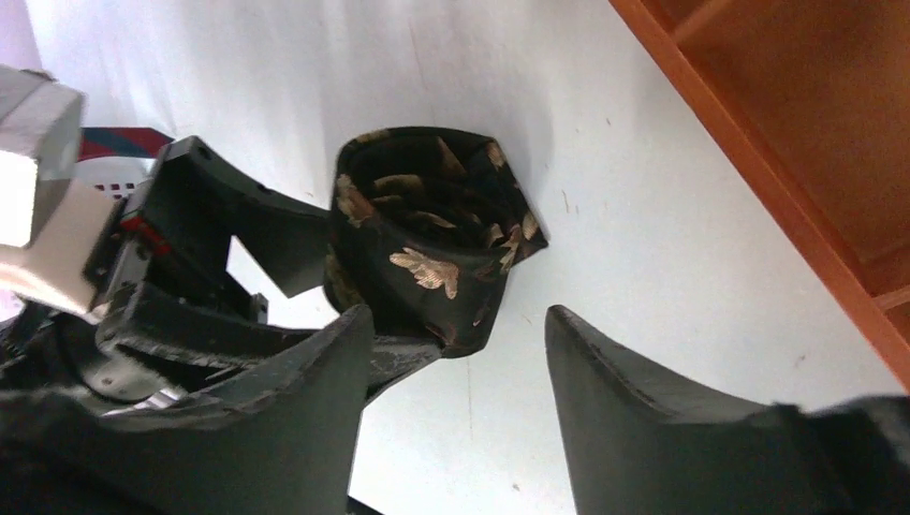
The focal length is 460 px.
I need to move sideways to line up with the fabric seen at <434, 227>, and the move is 1 cm to the left.
